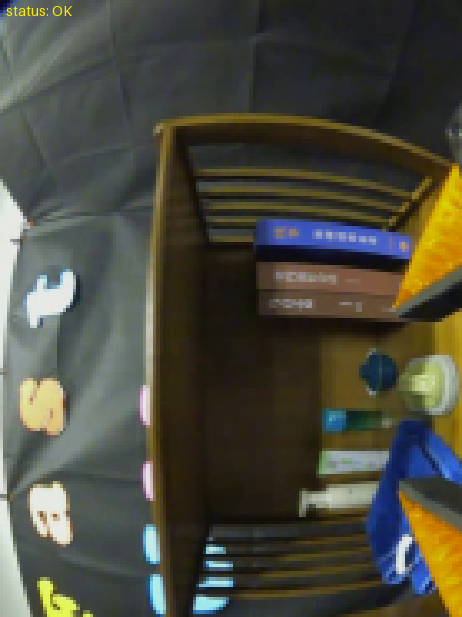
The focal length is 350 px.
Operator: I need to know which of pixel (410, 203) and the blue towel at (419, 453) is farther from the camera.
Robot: pixel (410, 203)
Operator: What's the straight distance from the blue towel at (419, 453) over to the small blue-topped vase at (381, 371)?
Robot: 17 centimeters
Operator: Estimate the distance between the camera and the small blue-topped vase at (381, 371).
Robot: 48 centimeters
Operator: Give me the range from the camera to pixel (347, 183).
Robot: 41 centimeters
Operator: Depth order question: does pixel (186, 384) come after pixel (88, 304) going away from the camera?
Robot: no
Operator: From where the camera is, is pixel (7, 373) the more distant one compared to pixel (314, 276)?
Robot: yes
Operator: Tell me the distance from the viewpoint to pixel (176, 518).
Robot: 30 centimeters
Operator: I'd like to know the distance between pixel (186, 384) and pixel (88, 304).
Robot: 88 centimeters
